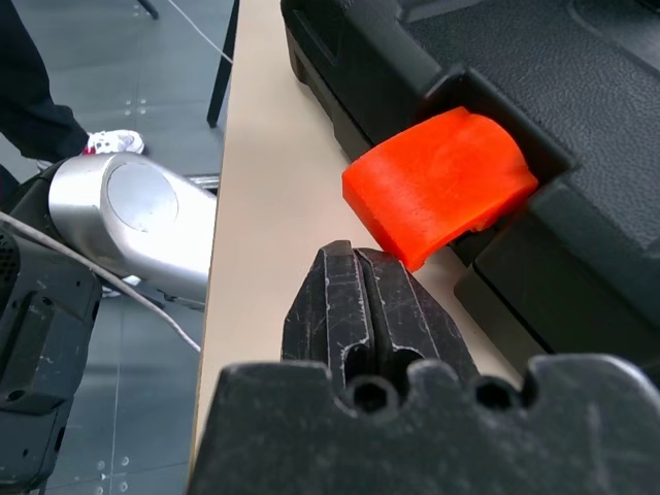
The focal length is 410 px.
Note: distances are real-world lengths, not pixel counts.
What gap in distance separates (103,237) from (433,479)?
11.67 inches

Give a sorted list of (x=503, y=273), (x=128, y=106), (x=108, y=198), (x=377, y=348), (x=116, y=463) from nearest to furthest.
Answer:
(x=377, y=348) → (x=503, y=273) → (x=108, y=198) → (x=116, y=463) → (x=128, y=106)

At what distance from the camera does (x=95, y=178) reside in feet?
0.946

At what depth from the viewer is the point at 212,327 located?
0.430 ft

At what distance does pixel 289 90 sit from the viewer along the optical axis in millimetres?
189

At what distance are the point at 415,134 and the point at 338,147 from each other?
74 millimetres

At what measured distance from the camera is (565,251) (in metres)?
0.094

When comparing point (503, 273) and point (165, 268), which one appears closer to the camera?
point (503, 273)

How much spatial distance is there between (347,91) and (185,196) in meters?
0.220

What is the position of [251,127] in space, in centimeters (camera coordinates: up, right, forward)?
(5.1, -3.1, 17.6)

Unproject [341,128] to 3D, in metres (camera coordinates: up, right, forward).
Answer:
(0.047, 0.007, 0.164)

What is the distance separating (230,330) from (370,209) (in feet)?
0.212

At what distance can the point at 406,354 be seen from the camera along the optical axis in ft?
0.204

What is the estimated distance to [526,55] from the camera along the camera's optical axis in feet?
0.371

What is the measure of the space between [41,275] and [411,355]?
25.4 cm

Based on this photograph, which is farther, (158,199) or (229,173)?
(158,199)

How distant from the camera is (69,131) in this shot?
0.947m

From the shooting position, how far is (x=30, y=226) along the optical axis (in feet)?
0.898

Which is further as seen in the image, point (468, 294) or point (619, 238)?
point (468, 294)

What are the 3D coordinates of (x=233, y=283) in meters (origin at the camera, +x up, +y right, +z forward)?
(-0.013, -0.031, 0.140)

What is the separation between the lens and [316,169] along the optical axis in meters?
0.167

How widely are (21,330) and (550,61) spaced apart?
10.61 inches

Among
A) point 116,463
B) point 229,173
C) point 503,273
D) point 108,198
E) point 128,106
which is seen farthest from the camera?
point 128,106
